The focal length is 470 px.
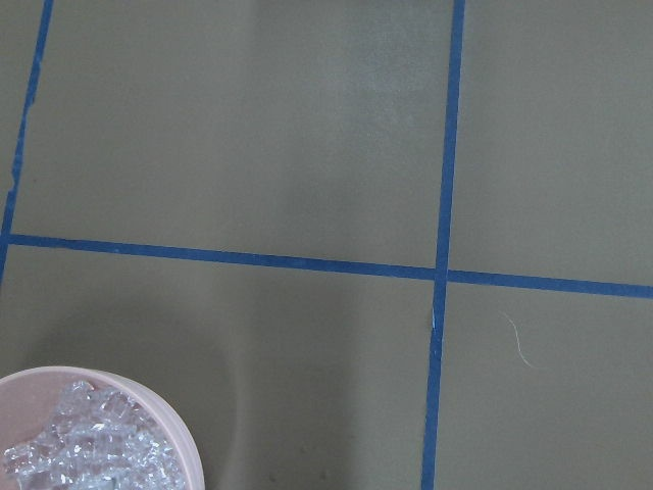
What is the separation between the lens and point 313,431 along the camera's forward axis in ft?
1.295

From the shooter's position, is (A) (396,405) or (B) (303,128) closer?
(A) (396,405)

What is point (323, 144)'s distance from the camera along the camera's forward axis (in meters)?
0.426

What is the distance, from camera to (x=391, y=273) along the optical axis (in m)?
0.405

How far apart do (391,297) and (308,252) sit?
8.1 cm

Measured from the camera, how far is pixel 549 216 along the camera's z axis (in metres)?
0.398

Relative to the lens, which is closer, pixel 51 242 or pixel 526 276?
pixel 526 276

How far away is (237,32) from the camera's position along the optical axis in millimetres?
448

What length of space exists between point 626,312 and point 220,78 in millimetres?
409

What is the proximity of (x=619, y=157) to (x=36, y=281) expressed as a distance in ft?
1.738

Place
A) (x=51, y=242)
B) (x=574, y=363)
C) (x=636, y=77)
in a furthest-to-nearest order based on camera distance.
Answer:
(x=51, y=242) > (x=636, y=77) > (x=574, y=363)

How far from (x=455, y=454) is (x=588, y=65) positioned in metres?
0.350

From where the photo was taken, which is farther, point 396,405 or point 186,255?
point 186,255

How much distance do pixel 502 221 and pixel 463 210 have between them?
33 mm

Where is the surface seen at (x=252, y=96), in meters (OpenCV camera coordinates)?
(-0.070, -0.137, 0.438)

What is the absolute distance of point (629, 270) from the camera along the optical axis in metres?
0.387

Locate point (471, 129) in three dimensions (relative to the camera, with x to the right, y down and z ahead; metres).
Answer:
(0.126, -0.100, 0.414)

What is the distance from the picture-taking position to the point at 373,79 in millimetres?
429

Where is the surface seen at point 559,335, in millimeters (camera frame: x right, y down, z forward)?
(190, 75, 385)

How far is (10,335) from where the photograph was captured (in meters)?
0.432

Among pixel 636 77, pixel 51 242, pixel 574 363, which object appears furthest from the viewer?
pixel 51 242

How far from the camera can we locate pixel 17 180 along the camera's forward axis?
45.1 cm

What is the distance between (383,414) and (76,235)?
0.321 m
